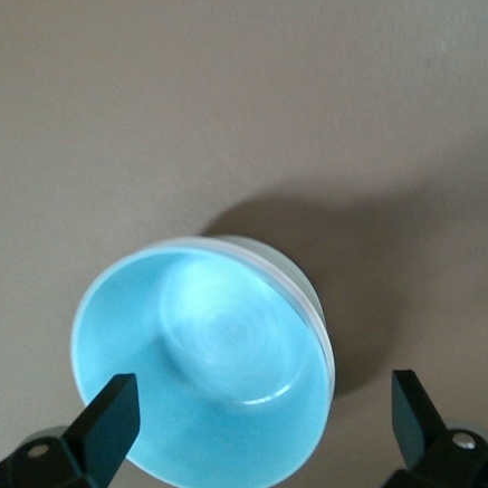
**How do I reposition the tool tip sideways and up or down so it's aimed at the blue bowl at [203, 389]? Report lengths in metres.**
Left: 0.037 m, down: 0.037 m

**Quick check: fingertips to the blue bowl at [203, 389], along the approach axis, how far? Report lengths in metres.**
0.061 m

